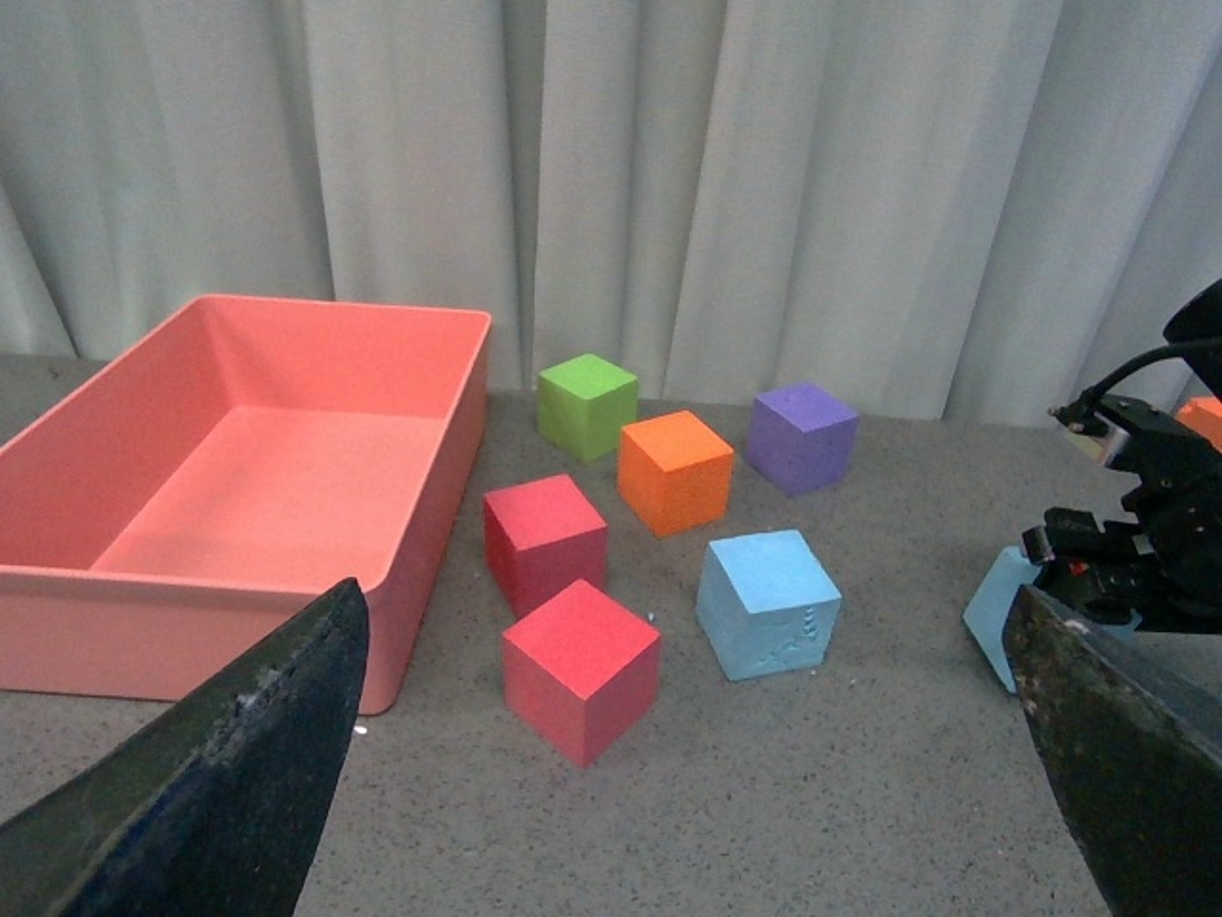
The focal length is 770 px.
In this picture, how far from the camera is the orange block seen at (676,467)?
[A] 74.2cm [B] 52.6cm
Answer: B
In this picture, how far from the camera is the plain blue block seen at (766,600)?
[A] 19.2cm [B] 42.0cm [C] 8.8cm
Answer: B
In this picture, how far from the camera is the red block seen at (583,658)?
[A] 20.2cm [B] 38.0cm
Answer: B
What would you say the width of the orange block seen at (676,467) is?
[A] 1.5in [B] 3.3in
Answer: B
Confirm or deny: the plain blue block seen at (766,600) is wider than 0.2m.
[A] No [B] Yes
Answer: A
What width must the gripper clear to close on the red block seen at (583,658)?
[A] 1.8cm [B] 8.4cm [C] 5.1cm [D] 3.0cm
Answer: B
